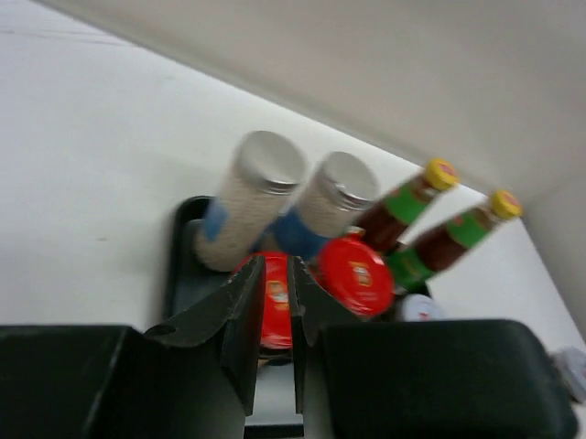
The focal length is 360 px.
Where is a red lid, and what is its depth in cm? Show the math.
Position in the image: (357, 276)
Edge pixels: (324, 246), (389, 305)
Apparent size = √((389 − 324)² + (305 − 246)²) = 88 px
Actual size ≈ 6.6 cm
Distance from the camera = focal length × actual size ÷ apparent size = 360 × 6.6 ÷ 88 = 27.0 cm
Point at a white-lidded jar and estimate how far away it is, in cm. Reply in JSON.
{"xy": [267, 169], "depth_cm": 27.2}
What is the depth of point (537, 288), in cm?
66.8
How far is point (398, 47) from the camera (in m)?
0.563
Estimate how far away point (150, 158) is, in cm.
41.8
